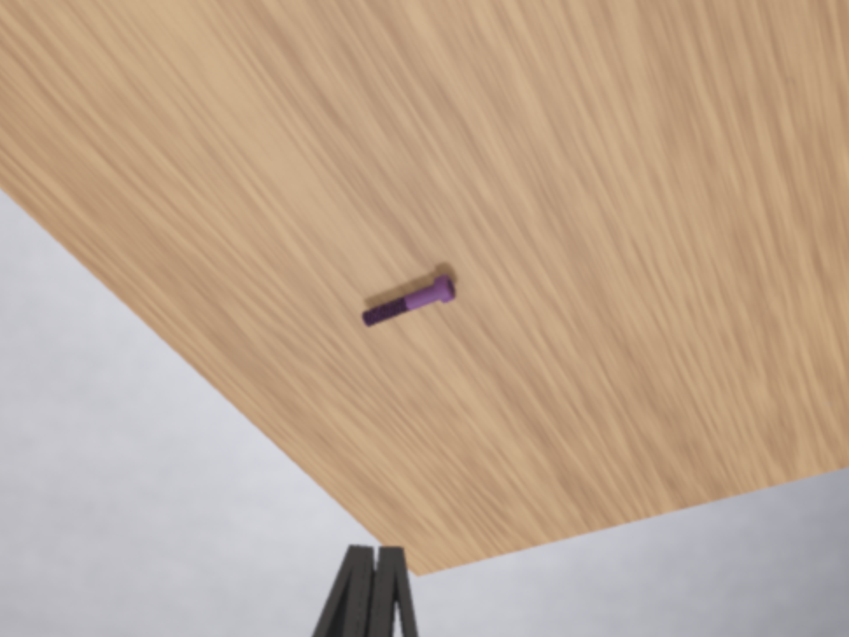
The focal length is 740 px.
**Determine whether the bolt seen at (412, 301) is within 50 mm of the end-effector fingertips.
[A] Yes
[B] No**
[B]

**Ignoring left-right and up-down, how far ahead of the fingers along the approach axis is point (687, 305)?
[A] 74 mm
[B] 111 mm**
[B]

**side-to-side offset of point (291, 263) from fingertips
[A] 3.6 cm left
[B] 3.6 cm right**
[A]

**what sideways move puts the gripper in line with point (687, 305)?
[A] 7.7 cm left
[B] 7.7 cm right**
[B]

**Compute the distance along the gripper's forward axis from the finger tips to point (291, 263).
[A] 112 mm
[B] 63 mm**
[A]

